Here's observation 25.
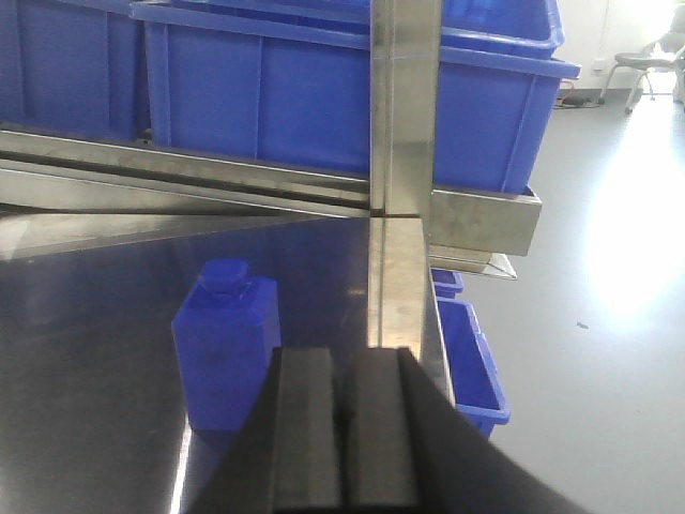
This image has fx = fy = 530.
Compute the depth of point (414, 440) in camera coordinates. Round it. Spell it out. Three inches.
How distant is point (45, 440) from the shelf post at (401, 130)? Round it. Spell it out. Fourteen inches.
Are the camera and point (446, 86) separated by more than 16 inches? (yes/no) Yes.
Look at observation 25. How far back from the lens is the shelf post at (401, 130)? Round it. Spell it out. Nineteen inches.
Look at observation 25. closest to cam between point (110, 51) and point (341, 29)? Point (341, 29).
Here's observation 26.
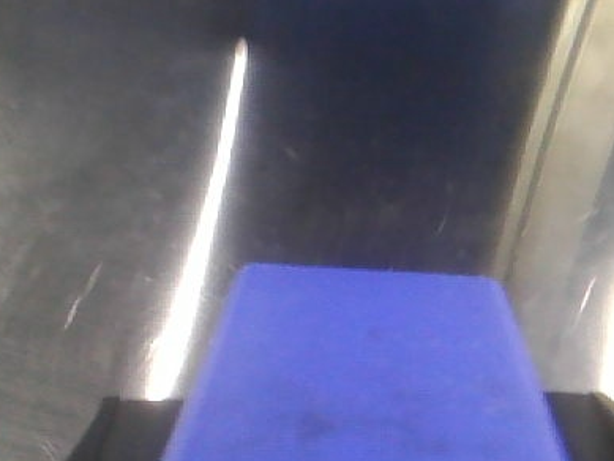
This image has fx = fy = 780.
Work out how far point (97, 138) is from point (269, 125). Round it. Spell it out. Three inches.
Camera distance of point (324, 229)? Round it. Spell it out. Thirteen inches.
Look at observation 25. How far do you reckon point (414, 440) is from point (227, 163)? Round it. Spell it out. Twenty-one inches.
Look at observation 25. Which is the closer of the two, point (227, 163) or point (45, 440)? Point (45, 440).
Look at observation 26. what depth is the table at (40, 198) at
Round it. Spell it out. Thirteen inches.
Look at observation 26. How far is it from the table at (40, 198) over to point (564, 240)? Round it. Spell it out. Nine inches.
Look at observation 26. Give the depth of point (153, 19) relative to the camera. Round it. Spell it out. Fifteen inches.
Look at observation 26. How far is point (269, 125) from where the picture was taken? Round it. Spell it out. Fourteen inches.
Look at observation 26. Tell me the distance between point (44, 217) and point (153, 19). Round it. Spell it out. Four inches.
